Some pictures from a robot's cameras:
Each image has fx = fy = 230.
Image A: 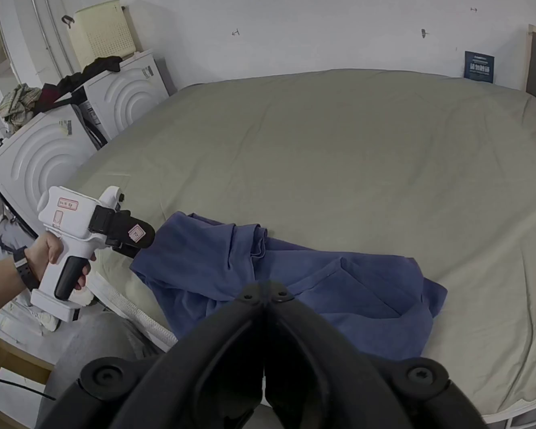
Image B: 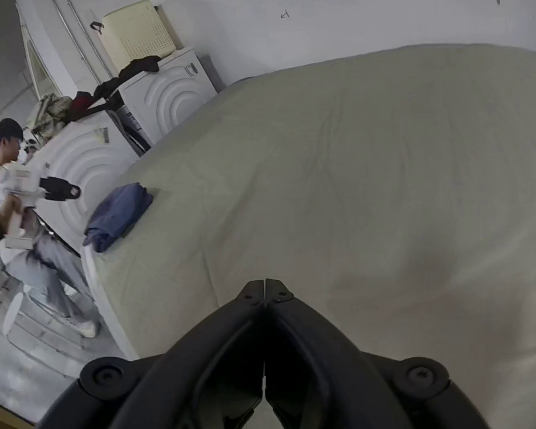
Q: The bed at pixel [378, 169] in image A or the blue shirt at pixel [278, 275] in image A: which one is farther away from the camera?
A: The bed
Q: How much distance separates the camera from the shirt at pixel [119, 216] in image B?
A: ~46.0 centimeters
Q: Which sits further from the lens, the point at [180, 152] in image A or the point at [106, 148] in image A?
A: The point at [106, 148] in image A
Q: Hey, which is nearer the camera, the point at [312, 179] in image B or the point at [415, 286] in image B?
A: The point at [415, 286] in image B
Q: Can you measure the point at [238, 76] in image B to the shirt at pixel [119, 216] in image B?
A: ~120.1 centimeters
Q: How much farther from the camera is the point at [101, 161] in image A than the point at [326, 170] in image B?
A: 44.0 centimeters
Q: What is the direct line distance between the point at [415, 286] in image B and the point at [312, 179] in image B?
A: ~20.7 centimeters
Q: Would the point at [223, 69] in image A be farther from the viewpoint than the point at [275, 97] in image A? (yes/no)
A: Yes
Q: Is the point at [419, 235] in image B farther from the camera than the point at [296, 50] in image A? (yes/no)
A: No
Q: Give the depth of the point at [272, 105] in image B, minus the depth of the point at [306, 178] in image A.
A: 18.2 centimeters
